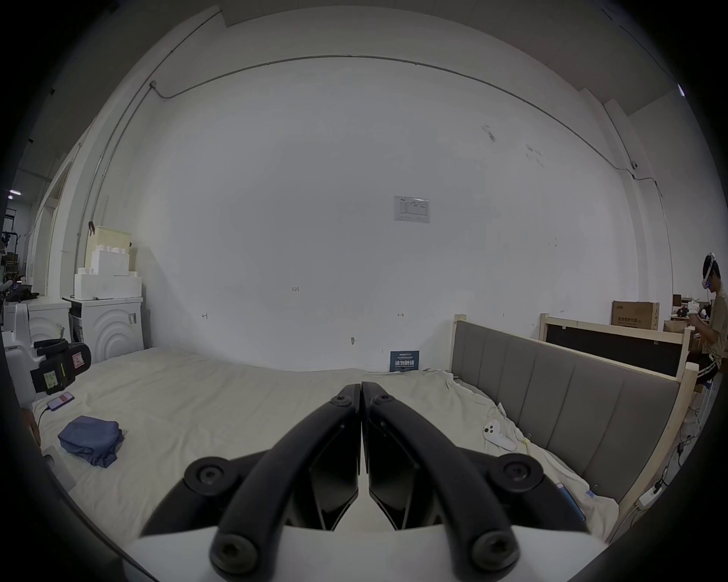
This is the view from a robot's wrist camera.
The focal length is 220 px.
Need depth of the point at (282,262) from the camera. Depth: 119 centimetres.
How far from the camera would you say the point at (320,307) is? I'd estimate 121 centimetres.
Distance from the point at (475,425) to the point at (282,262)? It's about 122 centimetres.
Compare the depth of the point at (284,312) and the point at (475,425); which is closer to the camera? the point at (475,425)
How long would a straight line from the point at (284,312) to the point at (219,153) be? It's about 130 centimetres.
